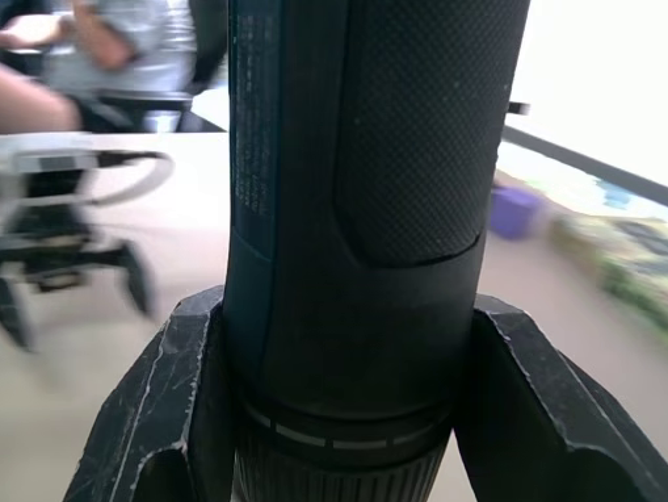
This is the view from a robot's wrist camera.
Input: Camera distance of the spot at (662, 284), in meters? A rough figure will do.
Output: It's 0.49m away.
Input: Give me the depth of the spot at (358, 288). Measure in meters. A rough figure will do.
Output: The spot at (358, 288) sits about 0.06m away.
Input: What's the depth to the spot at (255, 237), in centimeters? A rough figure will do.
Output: 7cm, roughly.
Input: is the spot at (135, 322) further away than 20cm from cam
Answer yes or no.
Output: yes
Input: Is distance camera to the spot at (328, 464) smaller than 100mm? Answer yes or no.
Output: yes
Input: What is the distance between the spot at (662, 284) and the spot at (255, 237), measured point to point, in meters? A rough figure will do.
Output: I get 0.52m.
